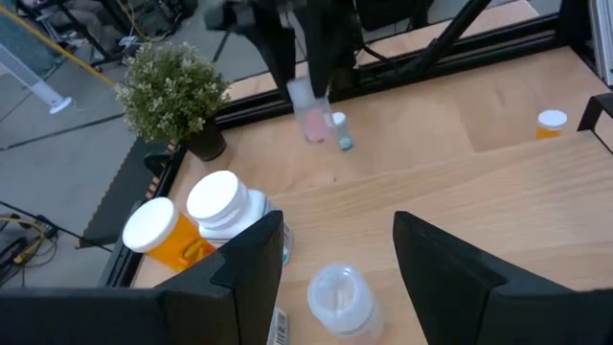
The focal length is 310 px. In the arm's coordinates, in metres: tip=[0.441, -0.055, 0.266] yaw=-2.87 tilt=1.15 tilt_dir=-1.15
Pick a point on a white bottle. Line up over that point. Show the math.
White bottle: pixel (226, 206)
Where the gripper would land: (376, 314)
Offset right in the image ≈ -0.078 m
Offset up in the image ≈ 0.059 m
Image right, in the arm's axes = (cos(yaw), sin(yaw)) = (cos(-2.87), sin(-2.87)) = (-0.963, -0.268)
Image up, in the arm's axes = (-sin(yaw), cos(yaw)) = (0.268, -0.963)
Move = offset right * image right + offset up * image up = -0.078 * (-0.963, -0.268) + 0.059 * (0.268, -0.963) = (0.091, -0.036) m
Goal = tip + move = (0.441, -0.055) + (0.091, -0.036) = (0.532, -0.091) m
Length of the move = sqrt(0.091^2 + (-0.036)^2) = 0.098 m
Already lined up (within 0.02 m)? 0.098 >= 0.02, so no
